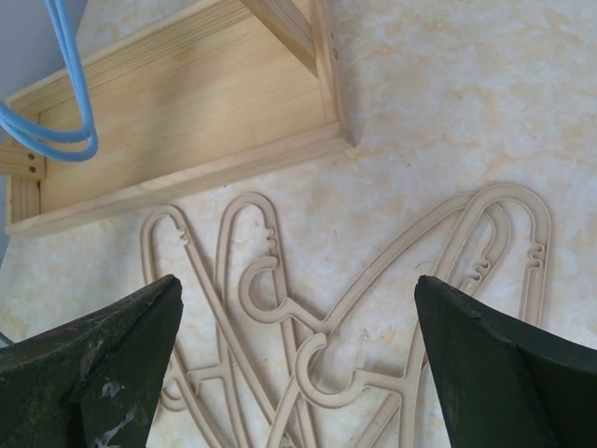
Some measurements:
[request] distance camera pixel 3,376
(in cm)
[reply] Depth: 6.3 cm.
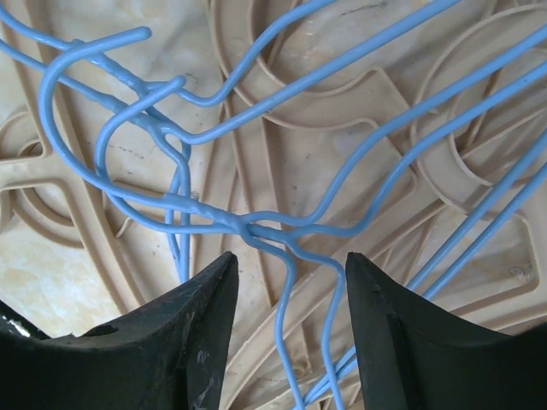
[request] distance camera pixel 61,216
(in cm)
[reply] Depth: 22.1 cm.
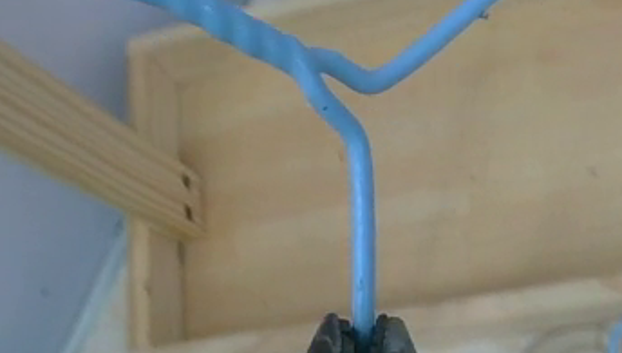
[request] distance camera pixel 176,78
(in cm)
[reply] Depth: 58.5 cm.
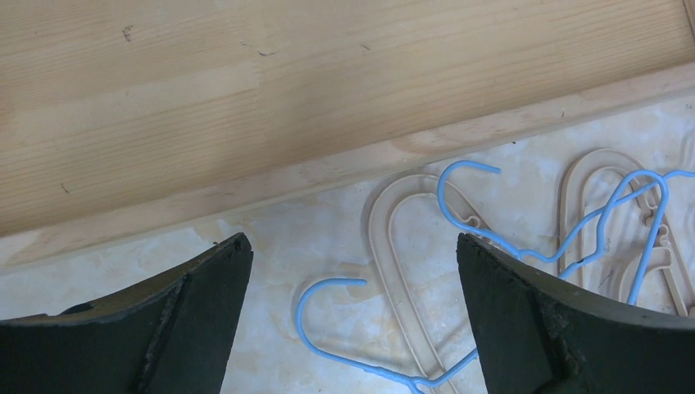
[request] distance camera pixel 53,30
(in cm)
[reply] Depth: 23.4 cm.
